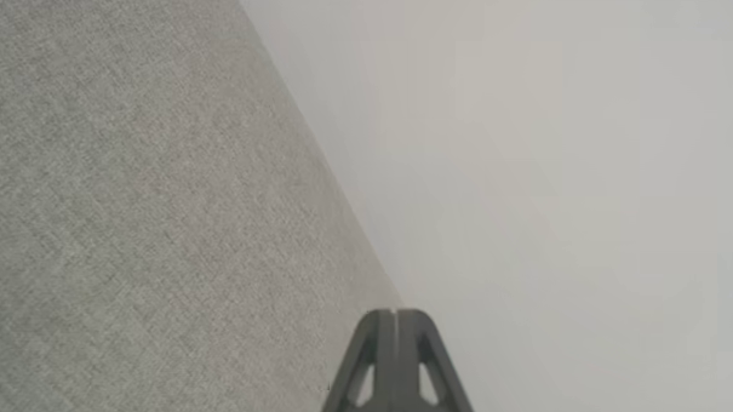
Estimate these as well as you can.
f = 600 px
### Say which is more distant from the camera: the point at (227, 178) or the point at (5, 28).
the point at (227, 178)

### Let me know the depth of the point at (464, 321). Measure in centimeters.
roughly 70.1 cm

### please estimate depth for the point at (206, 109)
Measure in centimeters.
roughly 29.7 cm

